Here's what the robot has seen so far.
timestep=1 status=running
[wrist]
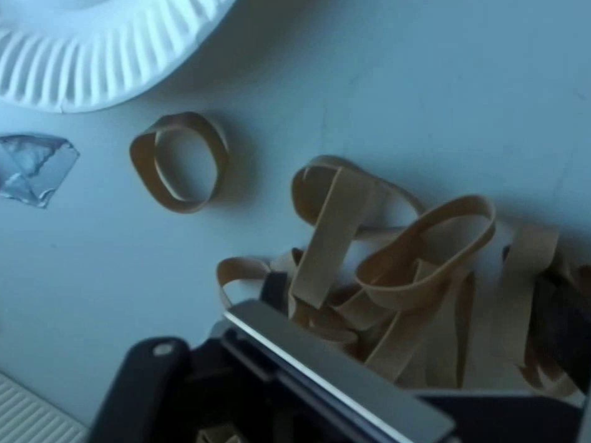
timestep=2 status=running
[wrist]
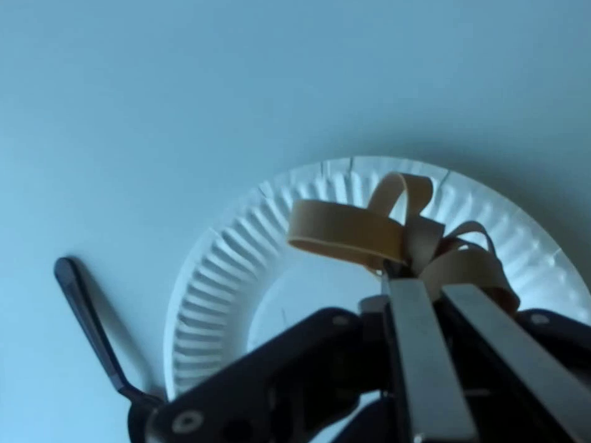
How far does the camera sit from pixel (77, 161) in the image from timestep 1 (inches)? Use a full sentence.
Judging by eye, pixel (77, 161) in the image from timestep 1 is 9.2 in from the camera.

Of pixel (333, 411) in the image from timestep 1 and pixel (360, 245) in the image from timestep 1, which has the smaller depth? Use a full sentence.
Looking at pixel (333, 411) in the image from timestep 1 and pixel (360, 245) in the image from timestep 1, the camera sits closer to pixel (333, 411) in the image from timestep 1.

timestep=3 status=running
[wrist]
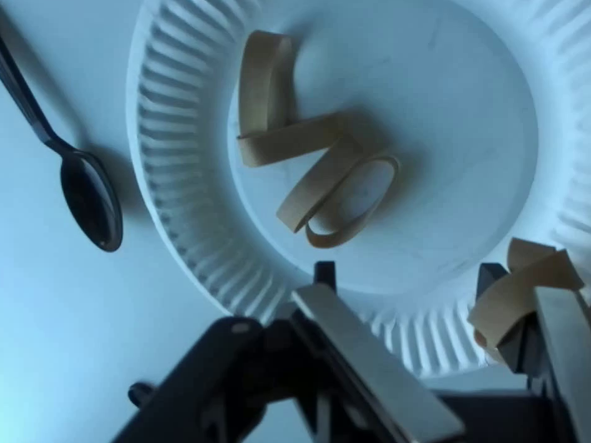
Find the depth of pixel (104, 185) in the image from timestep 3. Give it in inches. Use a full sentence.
Measured from the camera, pixel (104, 185) in the image from timestep 3 is 9.9 in away.

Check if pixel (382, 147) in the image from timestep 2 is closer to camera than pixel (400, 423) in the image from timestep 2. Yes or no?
No.

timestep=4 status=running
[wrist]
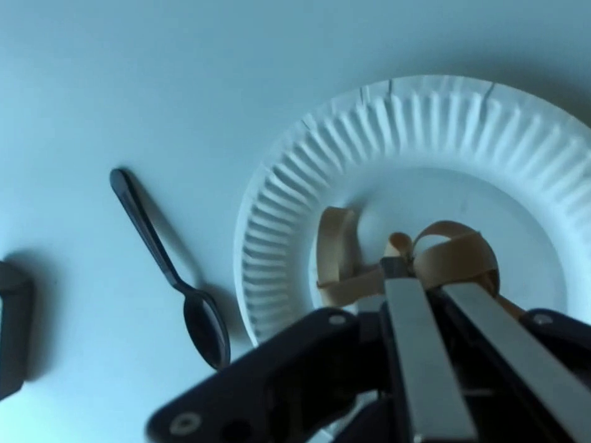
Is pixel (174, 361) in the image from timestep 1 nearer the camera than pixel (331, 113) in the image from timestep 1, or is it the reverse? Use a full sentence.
Comparing how far pixel (174, 361) in the image from timestep 1 and pixel (331, 113) in the image from timestep 1 are from the camera, the nearer is pixel (174, 361) in the image from timestep 1.

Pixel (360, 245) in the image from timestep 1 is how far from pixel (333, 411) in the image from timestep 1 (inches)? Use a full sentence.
Pixel (333, 411) in the image from timestep 1 and pixel (360, 245) in the image from timestep 1 are 4.4 in apart.

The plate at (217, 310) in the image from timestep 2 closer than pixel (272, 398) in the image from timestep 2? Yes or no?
No.

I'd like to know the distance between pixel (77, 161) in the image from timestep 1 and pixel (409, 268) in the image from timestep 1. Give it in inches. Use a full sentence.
The distance separating pixel (77, 161) in the image from timestep 1 and pixel (409, 268) in the image from timestep 1 is roughly 6.6 in.

